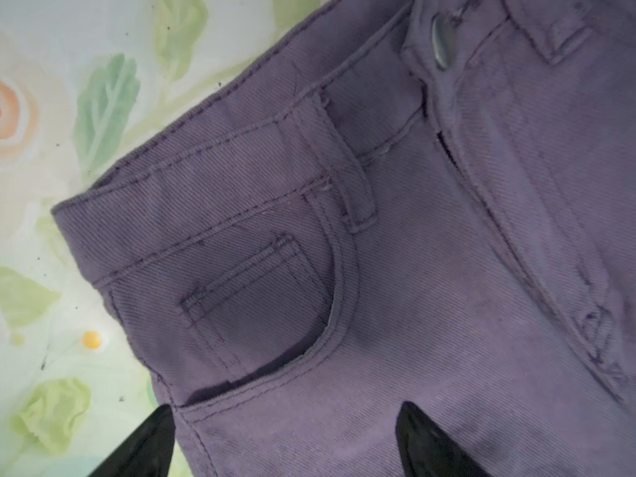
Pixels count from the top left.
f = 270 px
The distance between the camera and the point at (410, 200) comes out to 11.8 cm.
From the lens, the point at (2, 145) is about 9.6 cm away.
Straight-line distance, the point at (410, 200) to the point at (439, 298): 4.1 cm.
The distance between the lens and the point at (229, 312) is 10.9 cm.
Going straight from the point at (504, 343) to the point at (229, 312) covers 12.0 cm.
